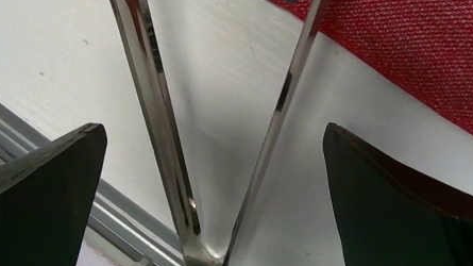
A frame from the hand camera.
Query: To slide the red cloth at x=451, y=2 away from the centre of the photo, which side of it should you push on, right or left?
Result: left
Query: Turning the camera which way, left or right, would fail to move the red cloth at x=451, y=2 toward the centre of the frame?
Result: left
